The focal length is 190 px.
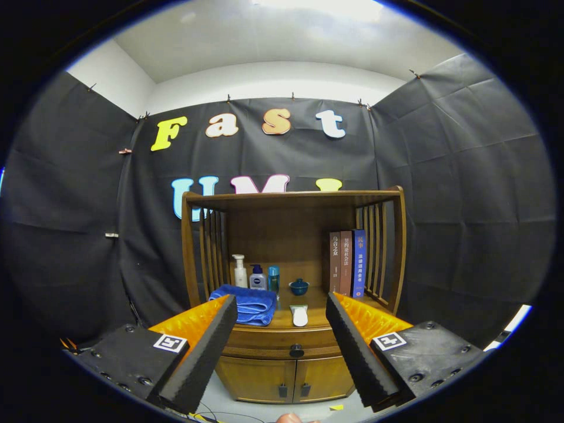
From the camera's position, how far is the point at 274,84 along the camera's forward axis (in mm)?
1265

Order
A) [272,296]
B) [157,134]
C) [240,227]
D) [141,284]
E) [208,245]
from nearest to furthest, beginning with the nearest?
[272,296]
[208,245]
[240,227]
[141,284]
[157,134]

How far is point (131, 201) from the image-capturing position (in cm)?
104.1

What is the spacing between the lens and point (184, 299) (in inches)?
39.75

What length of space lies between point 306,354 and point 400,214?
0.49 m

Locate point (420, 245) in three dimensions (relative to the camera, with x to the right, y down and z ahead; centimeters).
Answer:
(72.9, 19.4, 80.7)

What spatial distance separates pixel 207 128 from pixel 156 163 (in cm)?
45.1

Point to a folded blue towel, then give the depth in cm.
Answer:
(247, 304), 44.8 cm

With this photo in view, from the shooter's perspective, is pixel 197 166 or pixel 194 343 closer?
pixel 194 343

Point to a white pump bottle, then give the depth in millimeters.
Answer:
(239, 271), 617 millimeters

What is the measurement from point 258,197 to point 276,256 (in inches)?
15.54

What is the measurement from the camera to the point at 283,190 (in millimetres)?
1077

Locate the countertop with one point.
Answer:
(311,314)

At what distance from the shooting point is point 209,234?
56.7 centimetres

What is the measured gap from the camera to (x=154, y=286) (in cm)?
99.6

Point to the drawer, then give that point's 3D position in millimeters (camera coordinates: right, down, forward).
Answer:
(276, 343), at (-14, 389, 382)

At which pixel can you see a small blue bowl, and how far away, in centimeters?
(299, 286), 62.6 centimeters

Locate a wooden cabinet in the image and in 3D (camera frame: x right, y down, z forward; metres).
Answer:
(291, 258), at (0.036, 0.215, 0.743)

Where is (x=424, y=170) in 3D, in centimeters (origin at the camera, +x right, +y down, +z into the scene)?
(76.0, -26.5, 80.0)

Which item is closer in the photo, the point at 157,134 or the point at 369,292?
the point at 369,292

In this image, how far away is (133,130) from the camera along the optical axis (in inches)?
43.47

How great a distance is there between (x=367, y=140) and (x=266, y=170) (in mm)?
739

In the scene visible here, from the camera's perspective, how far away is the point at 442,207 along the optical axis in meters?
0.69
